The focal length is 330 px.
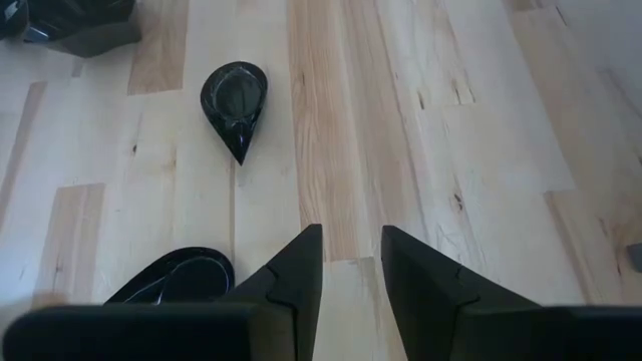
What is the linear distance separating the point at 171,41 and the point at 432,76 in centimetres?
22.0

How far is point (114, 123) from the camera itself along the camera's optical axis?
0.831ft

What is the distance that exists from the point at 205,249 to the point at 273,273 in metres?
0.150

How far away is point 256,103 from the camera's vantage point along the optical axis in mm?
234

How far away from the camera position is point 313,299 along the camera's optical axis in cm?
8.0

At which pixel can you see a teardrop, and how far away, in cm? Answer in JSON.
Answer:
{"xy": [236, 100], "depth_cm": 23.7}

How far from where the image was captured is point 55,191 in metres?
0.236

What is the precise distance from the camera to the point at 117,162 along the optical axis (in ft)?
0.787

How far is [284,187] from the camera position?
22.1cm

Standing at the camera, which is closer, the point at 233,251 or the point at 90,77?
the point at 233,251

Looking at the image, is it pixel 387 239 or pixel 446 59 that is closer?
pixel 387 239

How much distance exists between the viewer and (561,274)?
186mm

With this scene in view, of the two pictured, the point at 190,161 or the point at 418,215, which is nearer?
the point at 418,215

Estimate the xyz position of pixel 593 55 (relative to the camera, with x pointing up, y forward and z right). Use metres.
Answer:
(0.093, 0.237, 0.200)

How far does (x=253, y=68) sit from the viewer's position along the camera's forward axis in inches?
9.83

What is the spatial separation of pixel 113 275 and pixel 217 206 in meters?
0.078

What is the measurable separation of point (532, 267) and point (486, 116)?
0.338 ft

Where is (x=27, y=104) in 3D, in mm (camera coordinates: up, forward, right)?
(64, 269, -242)
